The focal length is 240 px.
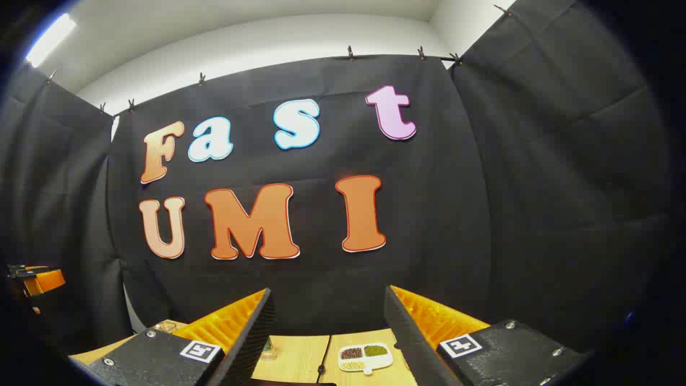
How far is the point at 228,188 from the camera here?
795 millimetres

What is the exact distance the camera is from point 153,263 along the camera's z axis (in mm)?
726

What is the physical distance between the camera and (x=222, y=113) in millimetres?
851

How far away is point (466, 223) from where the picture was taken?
0.788 meters

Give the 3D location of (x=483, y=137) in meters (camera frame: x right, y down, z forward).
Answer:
(0.601, -0.260, 0.825)

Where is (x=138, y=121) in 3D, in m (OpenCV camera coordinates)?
(-1.090, -0.438, 0.812)

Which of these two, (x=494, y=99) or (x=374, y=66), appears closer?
(x=494, y=99)

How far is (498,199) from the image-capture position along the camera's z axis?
2.514 ft

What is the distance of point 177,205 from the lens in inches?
30.22

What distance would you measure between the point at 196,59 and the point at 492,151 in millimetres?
1772

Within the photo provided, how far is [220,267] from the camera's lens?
75.2 centimetres

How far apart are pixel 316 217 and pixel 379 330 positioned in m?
0.519

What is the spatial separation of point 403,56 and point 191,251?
1.402m

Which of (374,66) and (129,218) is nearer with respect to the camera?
(129,218)

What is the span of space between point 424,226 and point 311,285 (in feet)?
1.549

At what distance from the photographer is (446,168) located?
827 mm

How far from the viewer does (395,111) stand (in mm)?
862

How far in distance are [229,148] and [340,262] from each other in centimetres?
64.9

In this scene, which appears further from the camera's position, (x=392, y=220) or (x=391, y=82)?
(x=391, y=82)

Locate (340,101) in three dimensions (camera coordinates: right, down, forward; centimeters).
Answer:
(-0.6, -41.9, 87.1)

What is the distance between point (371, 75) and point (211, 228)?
0.990 meters
